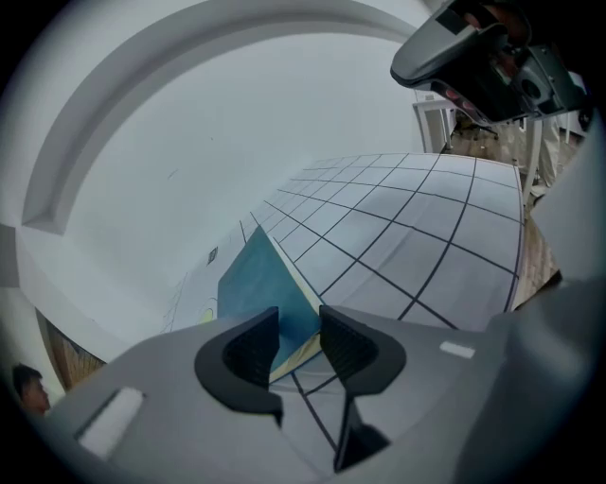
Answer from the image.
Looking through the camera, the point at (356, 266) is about 13.0 cm away.
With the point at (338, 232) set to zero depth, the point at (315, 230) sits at 3.1 cm.
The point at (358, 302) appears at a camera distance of 10.4 cm.
